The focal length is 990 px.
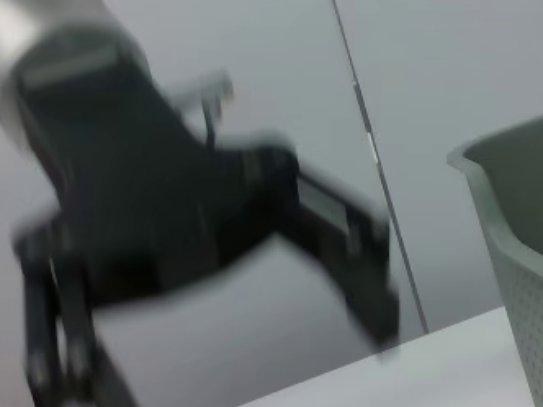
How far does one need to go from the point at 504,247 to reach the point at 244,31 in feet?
1.412

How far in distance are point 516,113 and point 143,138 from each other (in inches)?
22.18

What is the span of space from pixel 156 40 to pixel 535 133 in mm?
391

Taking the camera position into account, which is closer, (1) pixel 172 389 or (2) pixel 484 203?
(2) pixel 484 203

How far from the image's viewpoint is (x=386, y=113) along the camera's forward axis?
0.876 meters

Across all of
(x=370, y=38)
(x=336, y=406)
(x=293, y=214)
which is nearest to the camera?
(x=293, y=214)

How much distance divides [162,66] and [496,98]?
29.7cm

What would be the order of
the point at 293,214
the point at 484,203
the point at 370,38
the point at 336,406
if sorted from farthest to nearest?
the point at 370,38 → the point at 336,406 → the point at 484,203 → the point at 293,214

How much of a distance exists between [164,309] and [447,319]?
0.855 feet

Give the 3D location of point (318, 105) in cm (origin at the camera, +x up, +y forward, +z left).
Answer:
(8.7, 87.2, -4.1)

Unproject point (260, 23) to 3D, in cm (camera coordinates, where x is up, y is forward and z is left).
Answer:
(15.6, 85.5, 0.9)

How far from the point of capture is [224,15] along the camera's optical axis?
852 millimetres

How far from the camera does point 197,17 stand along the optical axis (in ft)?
2.794

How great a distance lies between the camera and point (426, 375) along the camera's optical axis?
746mm

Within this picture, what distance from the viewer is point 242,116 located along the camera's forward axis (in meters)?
0.871

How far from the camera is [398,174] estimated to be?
0.888m

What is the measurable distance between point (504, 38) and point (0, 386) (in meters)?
0.548

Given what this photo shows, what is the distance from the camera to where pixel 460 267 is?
2.980 feet

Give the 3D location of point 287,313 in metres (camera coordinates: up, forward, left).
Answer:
(-0.100, 0.909, -0.014)

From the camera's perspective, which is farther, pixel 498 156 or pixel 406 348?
pixel 406 348

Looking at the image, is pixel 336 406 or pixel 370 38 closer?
pixel 336 406

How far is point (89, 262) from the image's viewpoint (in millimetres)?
376

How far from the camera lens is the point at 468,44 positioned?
867mm
